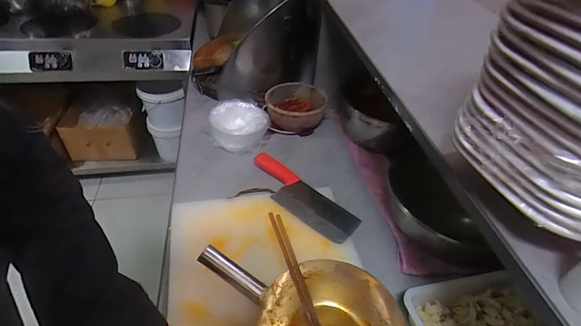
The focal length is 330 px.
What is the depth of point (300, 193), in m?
0.737
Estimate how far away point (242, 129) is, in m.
0.856
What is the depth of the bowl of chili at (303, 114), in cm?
97.4
